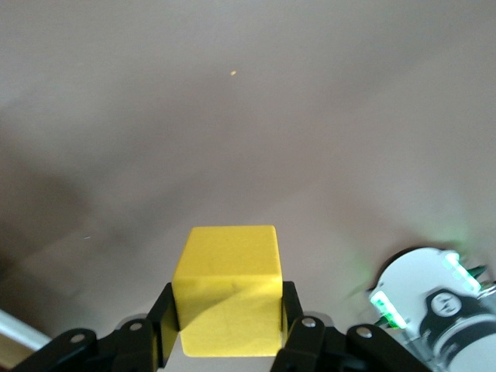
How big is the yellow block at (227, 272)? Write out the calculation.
Real size ≈ 6.4 cm
Opposite edges: (227, 226), (227, 356)
Size in pixels = 356 - 226 = 130 px
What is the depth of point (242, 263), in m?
0.14
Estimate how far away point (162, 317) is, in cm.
12.4
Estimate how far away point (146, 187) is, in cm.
40.9
